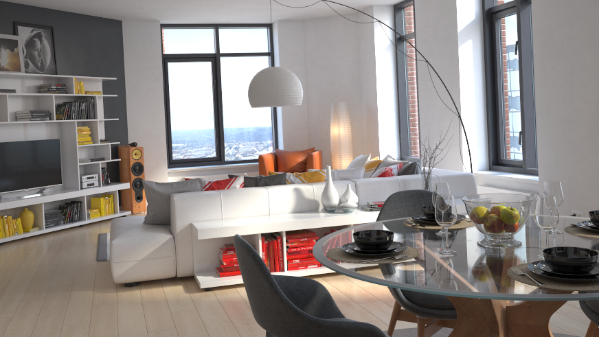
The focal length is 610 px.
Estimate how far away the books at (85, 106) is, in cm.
867.8
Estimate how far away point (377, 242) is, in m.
2.347
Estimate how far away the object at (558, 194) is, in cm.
260.1
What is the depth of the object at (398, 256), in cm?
238.3
